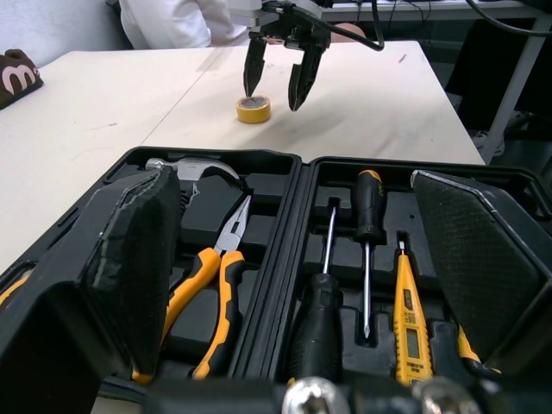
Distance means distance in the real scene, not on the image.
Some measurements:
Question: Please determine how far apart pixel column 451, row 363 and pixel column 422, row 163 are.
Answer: 16.9 cm

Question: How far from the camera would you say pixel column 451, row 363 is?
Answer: 17.0 cm

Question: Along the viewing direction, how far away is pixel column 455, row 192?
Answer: 7.9 cm

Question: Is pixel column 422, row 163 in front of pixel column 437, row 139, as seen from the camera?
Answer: yes

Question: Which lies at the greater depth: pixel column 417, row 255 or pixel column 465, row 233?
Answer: pixel column 417, row 255

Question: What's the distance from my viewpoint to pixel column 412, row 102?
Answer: 45.6 cm

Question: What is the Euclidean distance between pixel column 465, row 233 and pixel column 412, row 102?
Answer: 43.4 cm

